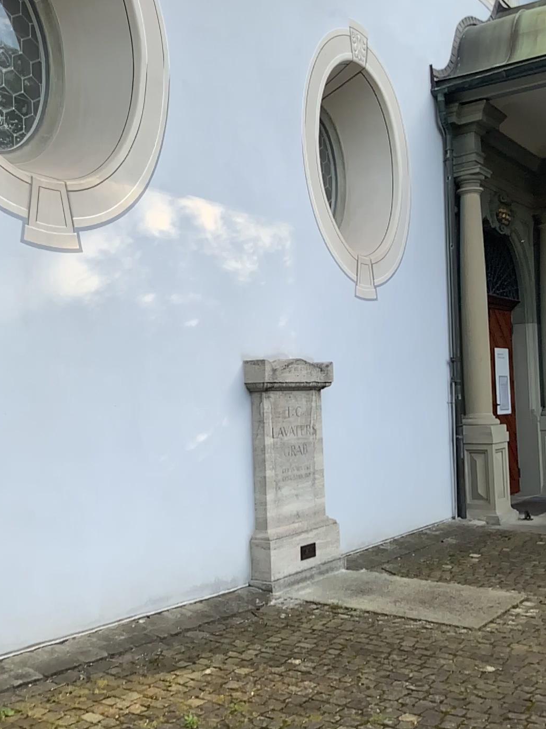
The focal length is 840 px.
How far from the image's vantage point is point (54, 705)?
3.62 meters

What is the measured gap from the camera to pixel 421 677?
13.0ft

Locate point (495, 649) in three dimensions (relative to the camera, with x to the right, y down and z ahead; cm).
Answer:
(116, 148, 439)

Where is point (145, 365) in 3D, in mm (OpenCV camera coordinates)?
(-753, 6, 4928)

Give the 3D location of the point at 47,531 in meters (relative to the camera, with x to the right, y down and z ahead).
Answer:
(-1.17, 0.86, 4.33)

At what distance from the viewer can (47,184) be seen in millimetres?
4469

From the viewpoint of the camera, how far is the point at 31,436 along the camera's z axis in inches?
168

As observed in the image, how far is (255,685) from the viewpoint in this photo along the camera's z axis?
386 centimetres

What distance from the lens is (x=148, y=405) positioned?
493cm

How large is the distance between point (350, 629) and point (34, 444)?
2.03 m

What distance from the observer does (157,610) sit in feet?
15.9

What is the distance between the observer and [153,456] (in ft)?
16.1

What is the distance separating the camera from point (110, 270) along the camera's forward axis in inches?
189
